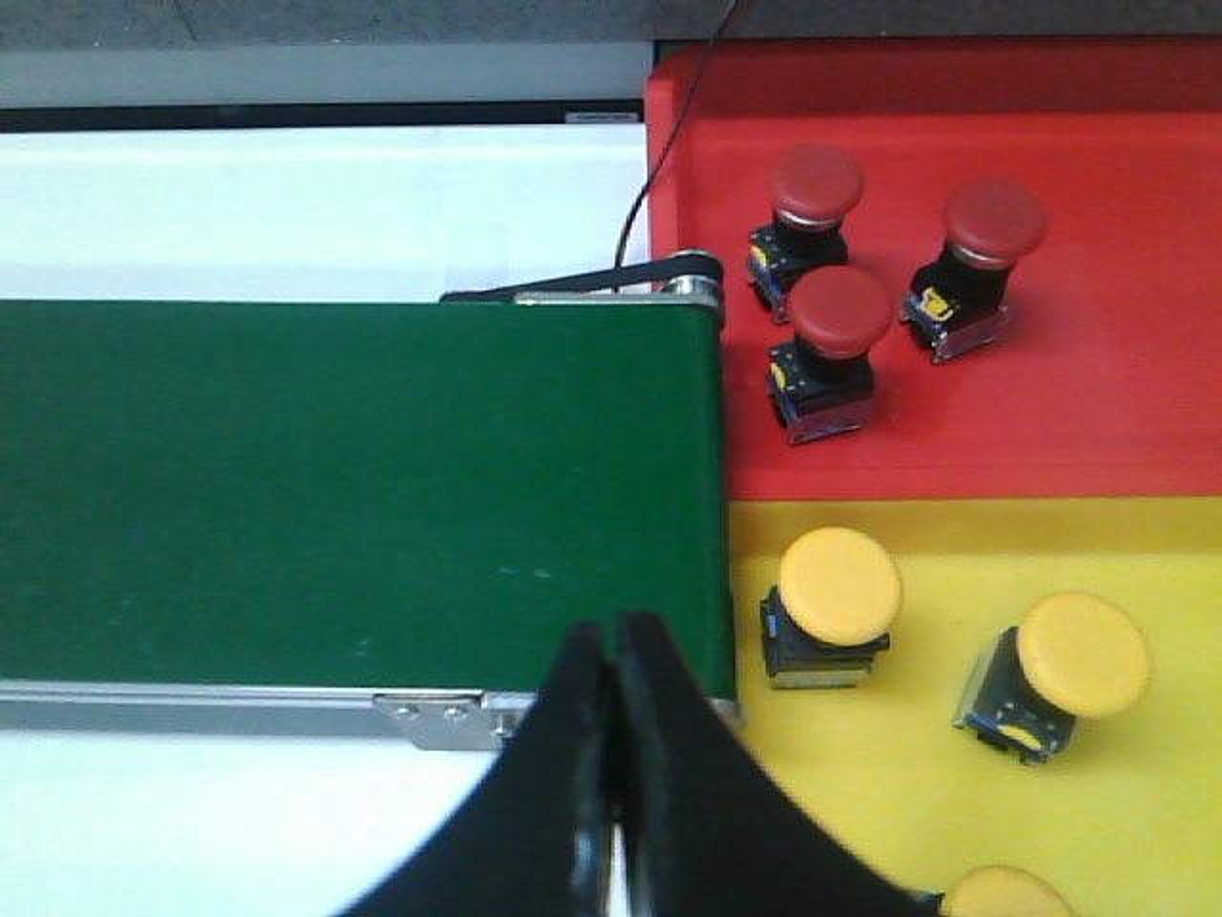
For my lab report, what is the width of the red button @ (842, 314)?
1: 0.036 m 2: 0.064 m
1
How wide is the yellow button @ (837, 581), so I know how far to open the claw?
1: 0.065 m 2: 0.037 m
2
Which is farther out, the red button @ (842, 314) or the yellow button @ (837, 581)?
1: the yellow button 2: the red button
2
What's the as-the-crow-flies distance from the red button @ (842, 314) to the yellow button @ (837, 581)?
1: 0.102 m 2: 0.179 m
1
